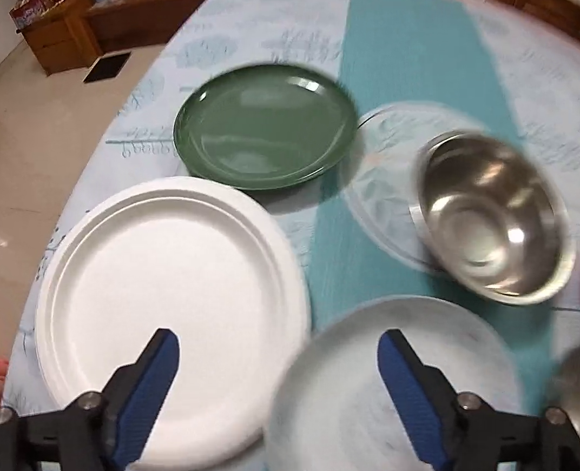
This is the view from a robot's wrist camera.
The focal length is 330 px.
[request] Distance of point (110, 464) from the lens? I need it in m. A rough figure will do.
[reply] About 0.05 m.
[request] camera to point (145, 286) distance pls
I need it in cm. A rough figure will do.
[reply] I'd say 24 cm.
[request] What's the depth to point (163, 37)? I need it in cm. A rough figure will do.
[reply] It's about 164 cm away.
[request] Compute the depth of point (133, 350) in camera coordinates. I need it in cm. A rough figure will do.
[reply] Maybe 22 cm.
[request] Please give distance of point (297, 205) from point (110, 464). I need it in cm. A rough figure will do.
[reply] I'd say 24 cm.
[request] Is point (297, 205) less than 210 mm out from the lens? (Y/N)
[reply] N
